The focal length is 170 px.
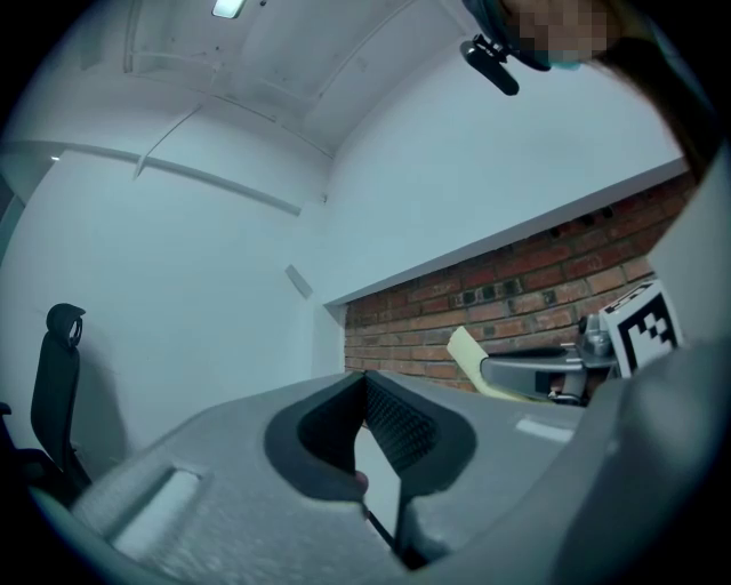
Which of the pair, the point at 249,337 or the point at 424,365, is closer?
the point at 424,365

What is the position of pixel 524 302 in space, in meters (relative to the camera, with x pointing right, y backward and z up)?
(0.458, -0.392, -0.036)

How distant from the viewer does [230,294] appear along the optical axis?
81.1 cm

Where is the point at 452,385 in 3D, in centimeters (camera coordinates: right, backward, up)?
(29.0, -49.6, -32.0)

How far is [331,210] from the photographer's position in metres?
1.241

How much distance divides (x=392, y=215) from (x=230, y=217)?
3.285 ft

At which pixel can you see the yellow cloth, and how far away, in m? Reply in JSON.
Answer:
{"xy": [467, 349], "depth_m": 0.188}

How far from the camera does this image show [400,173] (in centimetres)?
71.4

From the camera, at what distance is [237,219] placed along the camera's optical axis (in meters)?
0.916

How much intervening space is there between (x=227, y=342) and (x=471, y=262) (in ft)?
3.822

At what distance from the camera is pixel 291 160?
1.251 m

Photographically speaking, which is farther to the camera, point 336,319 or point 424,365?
point 336,319

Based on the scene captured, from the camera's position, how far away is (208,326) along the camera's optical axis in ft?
2.291

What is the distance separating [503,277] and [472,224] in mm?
197

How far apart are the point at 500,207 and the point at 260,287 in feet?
3.790

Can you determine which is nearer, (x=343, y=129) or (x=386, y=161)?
(x=386, y=161)

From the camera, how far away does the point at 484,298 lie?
489mm

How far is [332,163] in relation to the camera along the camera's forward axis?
1616 millimetres
